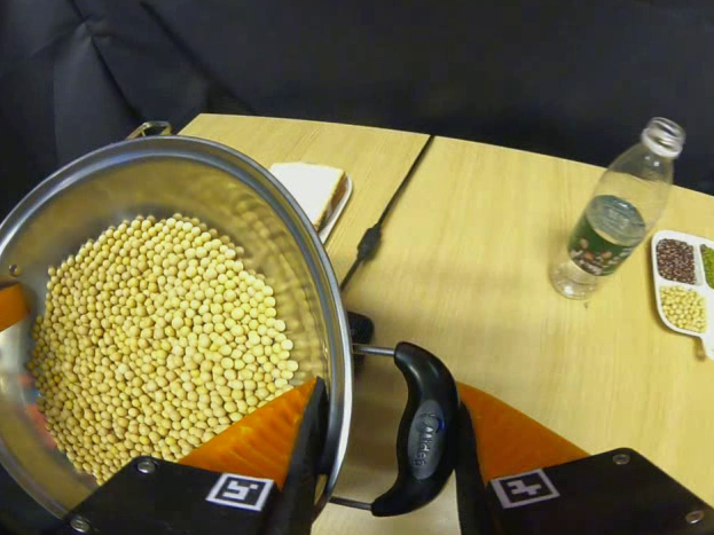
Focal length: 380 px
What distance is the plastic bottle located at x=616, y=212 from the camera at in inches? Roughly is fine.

about 10 in

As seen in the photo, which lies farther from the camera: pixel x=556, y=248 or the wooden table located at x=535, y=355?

pixel x=556, y=248

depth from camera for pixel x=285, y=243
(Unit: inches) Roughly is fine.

about 7 in

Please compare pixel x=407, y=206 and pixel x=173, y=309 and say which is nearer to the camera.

pixel x=173, y=309

